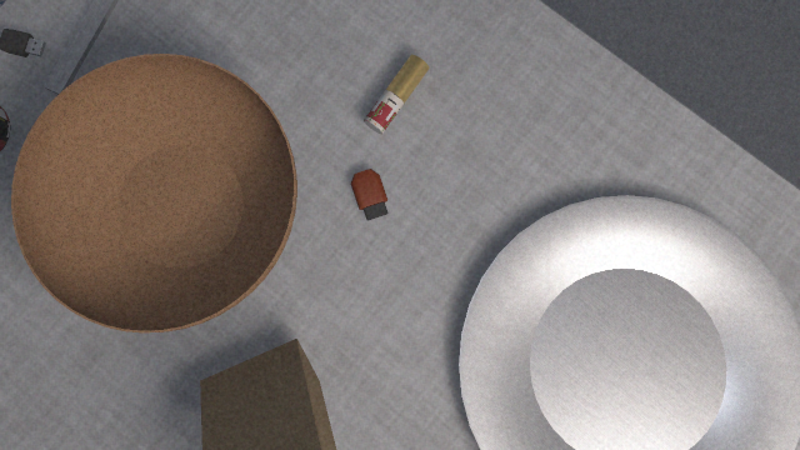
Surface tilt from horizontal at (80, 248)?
Approximately 39 deg.
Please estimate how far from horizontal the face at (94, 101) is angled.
Approximately 63 deg.
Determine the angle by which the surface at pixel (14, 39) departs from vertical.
Approximately 89 deg.
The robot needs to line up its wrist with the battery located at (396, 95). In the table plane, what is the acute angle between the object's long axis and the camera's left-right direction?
Approximately 55 deg.
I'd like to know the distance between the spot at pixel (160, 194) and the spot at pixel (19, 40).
Approximately 170 mm.
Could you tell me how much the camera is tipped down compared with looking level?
Approximately 81 deg.
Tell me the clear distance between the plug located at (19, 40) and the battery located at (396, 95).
Approximately 265 mm.
